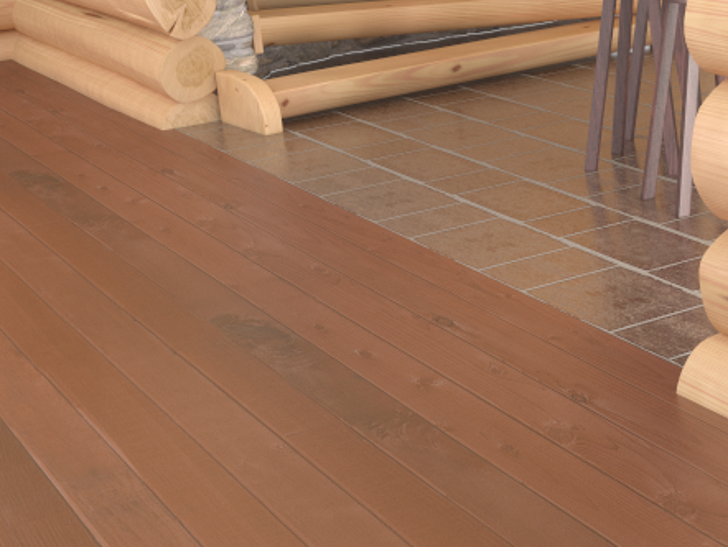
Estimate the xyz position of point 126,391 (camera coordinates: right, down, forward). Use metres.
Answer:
(-0.70, 0.35, 4.48)

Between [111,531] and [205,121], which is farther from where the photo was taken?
[205,121]

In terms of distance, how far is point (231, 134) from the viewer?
773 centimetres

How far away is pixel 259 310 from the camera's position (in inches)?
199

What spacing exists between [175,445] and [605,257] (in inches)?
74.6

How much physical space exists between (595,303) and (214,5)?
12.2 ft

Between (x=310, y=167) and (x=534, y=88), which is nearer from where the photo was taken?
(x=310, y=167)

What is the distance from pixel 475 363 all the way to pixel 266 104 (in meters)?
3.49

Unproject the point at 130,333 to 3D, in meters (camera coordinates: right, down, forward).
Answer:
(-0.76, 0.20, 4.96)

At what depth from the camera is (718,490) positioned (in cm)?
347

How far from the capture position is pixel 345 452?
12.8 ft

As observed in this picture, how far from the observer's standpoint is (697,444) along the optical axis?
372 centimetres

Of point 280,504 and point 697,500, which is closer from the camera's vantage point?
point 697,500

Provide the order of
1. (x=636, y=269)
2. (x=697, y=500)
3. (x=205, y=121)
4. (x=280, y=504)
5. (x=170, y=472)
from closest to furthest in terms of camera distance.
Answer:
(x=697, y=500) → (x=280, y=504) → (x=170, y=472) → (x=636, y=269) → (x=205, y=121)

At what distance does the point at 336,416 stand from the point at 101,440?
0.65 m

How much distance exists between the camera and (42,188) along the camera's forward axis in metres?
6.96

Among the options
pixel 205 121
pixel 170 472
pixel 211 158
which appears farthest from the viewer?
pixel 205 121

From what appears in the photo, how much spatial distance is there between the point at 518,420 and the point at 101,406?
1.25m

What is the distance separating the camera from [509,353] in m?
4.46

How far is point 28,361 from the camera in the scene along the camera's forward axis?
15.8ft

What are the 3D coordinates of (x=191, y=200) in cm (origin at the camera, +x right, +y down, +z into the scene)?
(-74, -32, 653)

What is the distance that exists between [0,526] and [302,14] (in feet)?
16.7

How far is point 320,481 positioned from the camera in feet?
12.3
